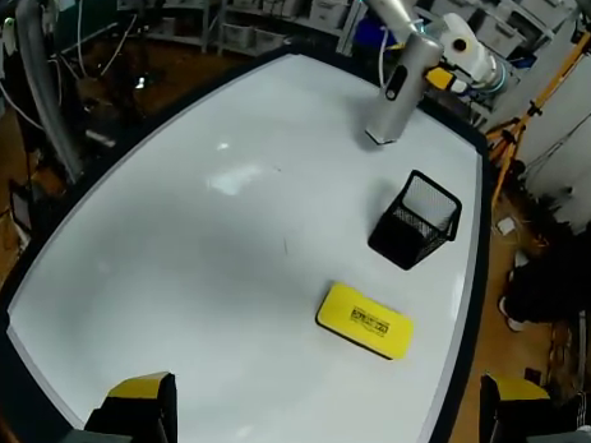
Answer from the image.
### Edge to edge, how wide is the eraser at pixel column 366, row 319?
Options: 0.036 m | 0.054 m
0.054 m

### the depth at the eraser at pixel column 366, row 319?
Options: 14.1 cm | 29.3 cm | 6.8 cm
29.3 cm

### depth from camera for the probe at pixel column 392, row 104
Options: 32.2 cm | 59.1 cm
32.2 cm

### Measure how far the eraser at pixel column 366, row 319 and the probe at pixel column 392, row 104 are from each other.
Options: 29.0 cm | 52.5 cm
29.0 cm

